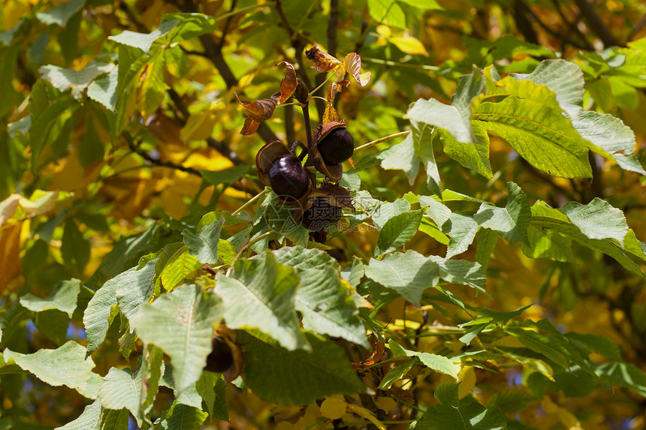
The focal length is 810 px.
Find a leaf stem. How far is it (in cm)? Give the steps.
Location: (382, 139)
Endpoints: (354, 148), (409, 130)
Span in the image = sqrt((409 - 354)^2 + (148 - 130)^2) = 58 px
True span: about 4.3 cm
Depth = focal length * true span / span in the image = 810 * 4.3 / 58 = 60.1 cm
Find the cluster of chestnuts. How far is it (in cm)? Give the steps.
Location: (305, 178)
Endpoints: (303, 224), (319, 126)
Span in the image = sqrt((319 - 303)^2 + (224 - 126)^2) = 99 px
True span: about 7.0 cm
Depth = focal length * true span / span in the image = 810 * 7.0 / 99 = 57.3 cm
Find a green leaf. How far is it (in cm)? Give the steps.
Location: (297, 371)
Endpoints: (245, 367), (362, 383)
Span in the image = sqrt((362 - 245)^2 + (383 - 367)^2) = 118 px
True span: about 7.2 cm
Depth = focal length * true span / span in the image = 810 * 7.2 / 118 = 49.4 cm
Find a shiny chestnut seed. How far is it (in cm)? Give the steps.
Location: (288, 177)
Endpoints: (279, 157), (298, 198)
Span in the image = sqrt((298 - 279)^2 + (198 - 157)^2) = 45 px
True span: about 3.1 cm
Depth = focal length * true span / span in the image = 810 * 3.1 / 45 = 55.8 cm
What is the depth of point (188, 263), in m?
0.54
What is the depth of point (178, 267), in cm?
54.3
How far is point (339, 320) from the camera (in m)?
0.46
